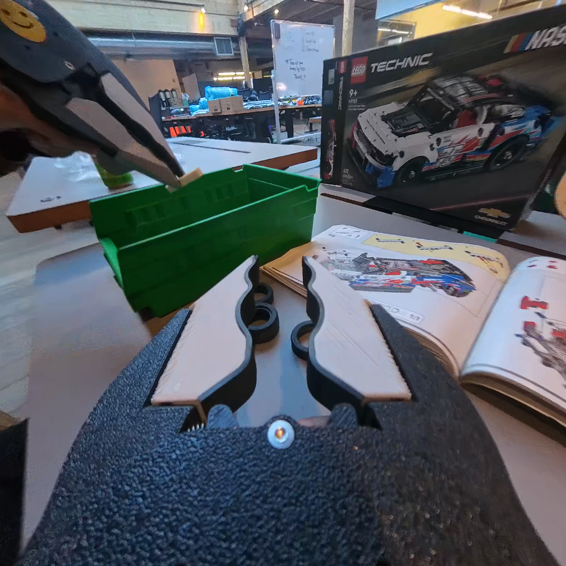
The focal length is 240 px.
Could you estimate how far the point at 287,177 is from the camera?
40.2 centimetres

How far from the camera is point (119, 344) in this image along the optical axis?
0.871 feet

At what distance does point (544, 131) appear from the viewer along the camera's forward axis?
0.32m

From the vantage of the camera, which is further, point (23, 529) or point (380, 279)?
point (380, 279)

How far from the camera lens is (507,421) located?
0.18 meters

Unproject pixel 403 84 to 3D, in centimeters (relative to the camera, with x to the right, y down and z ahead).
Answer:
(21.9, -36.1, 43.1)

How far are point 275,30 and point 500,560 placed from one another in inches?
133.76

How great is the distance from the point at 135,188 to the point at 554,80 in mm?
685

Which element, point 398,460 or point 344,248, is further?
point 344,248

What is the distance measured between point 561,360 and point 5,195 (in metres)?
5.10

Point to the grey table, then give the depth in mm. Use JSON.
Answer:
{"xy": [70, 321], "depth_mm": 300}

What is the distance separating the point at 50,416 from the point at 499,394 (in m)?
0.38

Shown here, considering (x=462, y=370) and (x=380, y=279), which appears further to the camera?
(x=380, y=279)

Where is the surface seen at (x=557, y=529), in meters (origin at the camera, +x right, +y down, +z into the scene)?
(0.154, 0.138, 0.133)

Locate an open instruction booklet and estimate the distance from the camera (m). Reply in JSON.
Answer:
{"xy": [407, 276], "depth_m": 0.276}

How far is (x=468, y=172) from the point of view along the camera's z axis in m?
0.41

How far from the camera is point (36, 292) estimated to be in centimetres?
35.8

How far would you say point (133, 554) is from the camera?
0.121ft

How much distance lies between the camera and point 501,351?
0.18 m

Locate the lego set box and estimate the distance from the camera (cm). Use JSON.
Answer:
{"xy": [441, 123], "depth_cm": 41.0}
